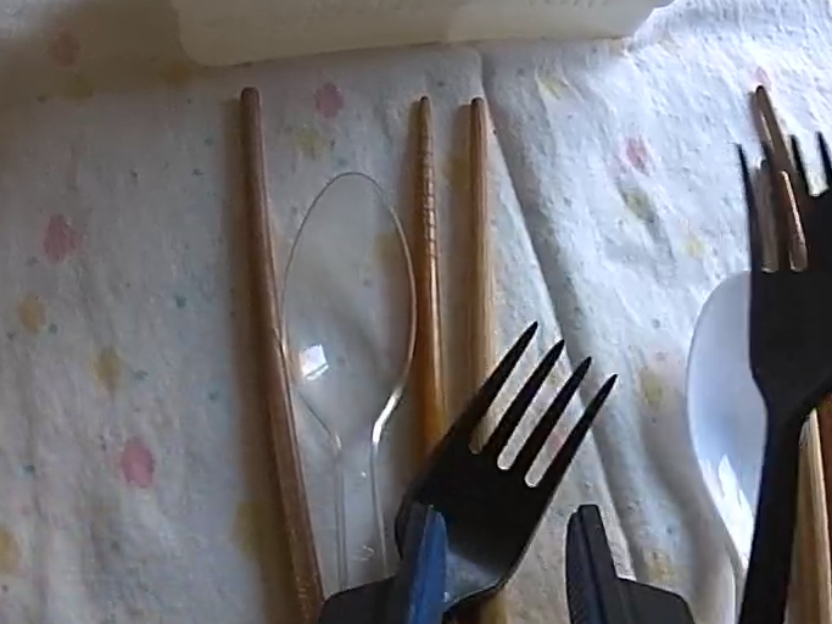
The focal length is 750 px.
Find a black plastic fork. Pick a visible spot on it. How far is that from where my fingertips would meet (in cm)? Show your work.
Where the fingertips would meet: at (500, 544), depth ≈ 13.1 cm
Black plastic fork: at (491, 503), depth ≈ 14.6 cm
Ahead = object depth - fingertip depth = 14.6 - 13.1 = 1.5 cm
Right of the fingertips ≈ -0.2 cm
Down from the fingertips ≈ -0.4 cm
Total distance = √(ahead² + right² + down²) = √(1.5² + (-0.2)² + (-0.4)²) = 1.6 cm
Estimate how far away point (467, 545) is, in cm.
14.0
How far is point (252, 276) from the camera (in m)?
0.147
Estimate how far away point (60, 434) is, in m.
0.126
